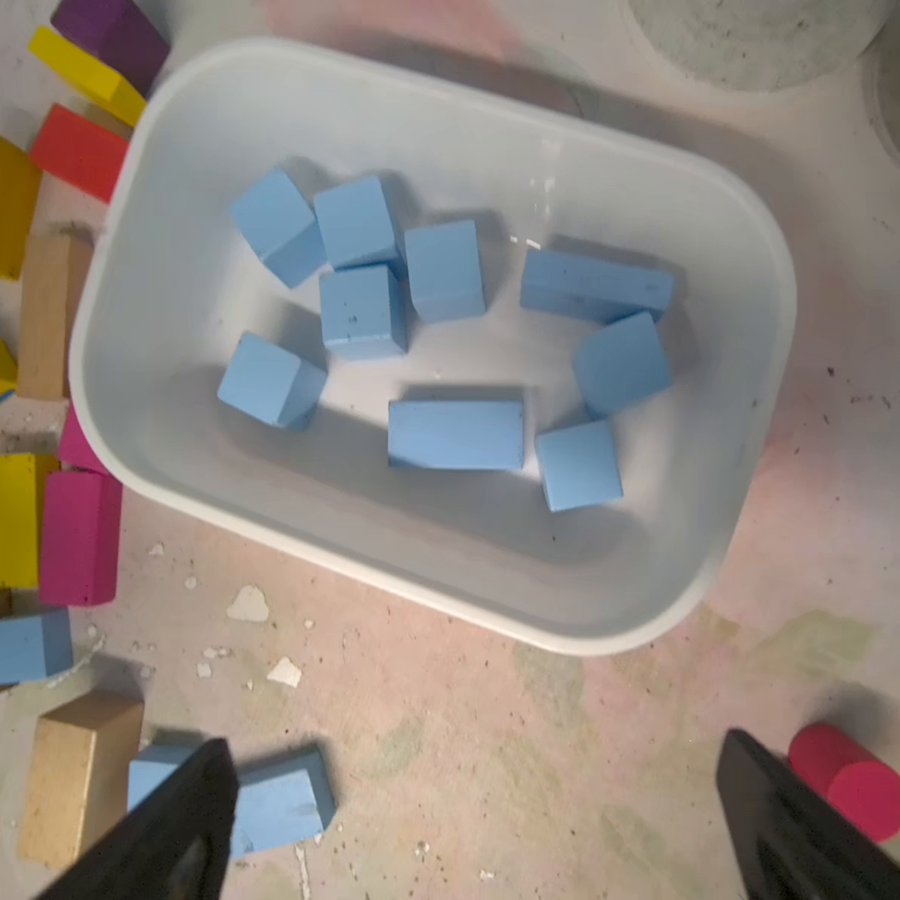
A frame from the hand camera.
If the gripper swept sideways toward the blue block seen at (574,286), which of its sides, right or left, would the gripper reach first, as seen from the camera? Left.
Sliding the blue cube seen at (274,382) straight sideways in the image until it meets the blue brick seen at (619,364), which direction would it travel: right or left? Right.
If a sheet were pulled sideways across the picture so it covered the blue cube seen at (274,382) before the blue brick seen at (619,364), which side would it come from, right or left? Left.
